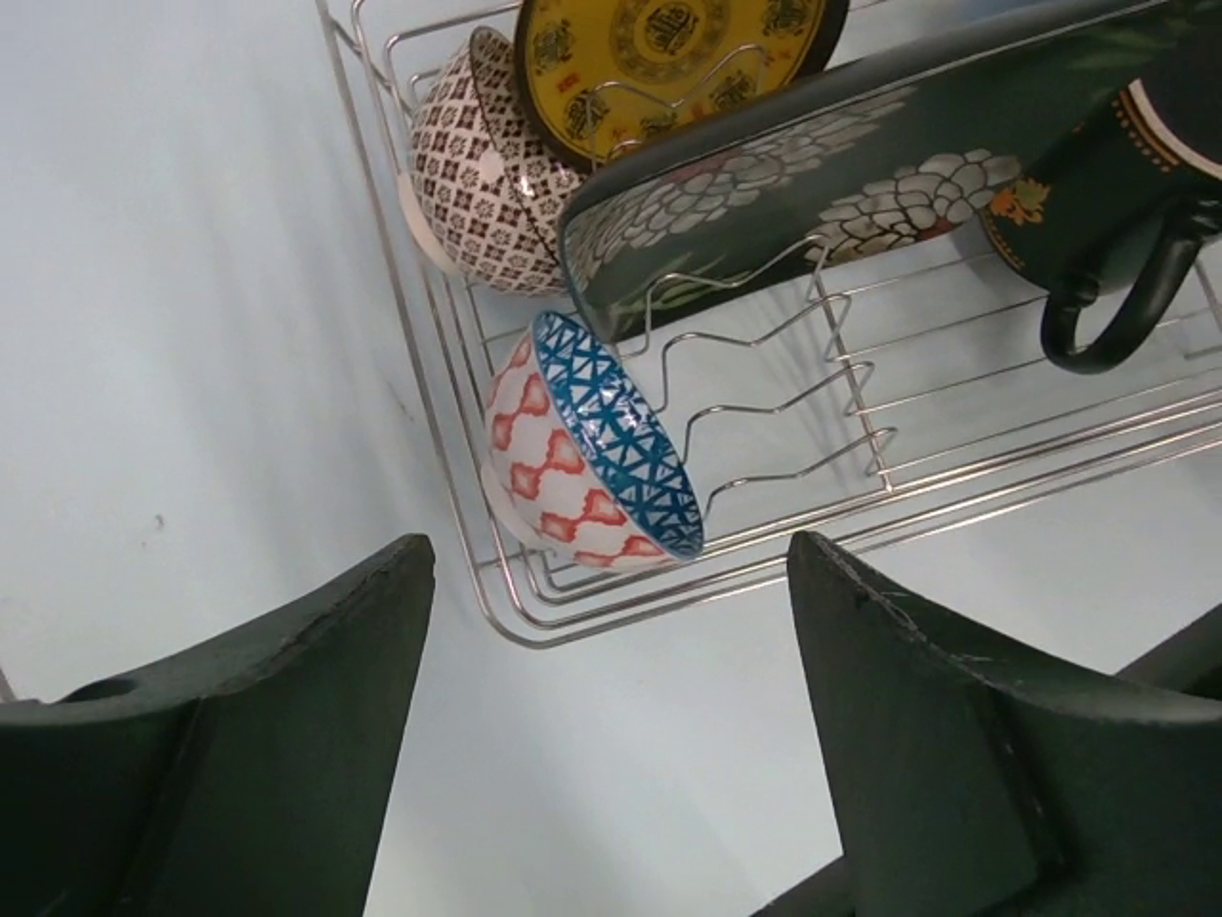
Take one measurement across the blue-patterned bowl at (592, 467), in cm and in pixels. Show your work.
Actual size ≈ 8.7 cm
Edges: (506, 364), (645, 565)
Apparent size = √((645 − 506)² + (565 − 364)²) = 244 px
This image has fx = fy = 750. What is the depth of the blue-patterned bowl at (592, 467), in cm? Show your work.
Distance = focal length × actual size / apparent size = 750 × 8.7 / 244 = 26.7 cm
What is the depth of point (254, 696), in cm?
7.7
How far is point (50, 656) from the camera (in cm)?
37.5
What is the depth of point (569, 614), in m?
0.380
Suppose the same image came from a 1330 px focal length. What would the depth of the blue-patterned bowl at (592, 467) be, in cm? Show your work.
Distance = focal length × actual size / apparent size = 1330 × 8.7 / 244 = 47.4 cm
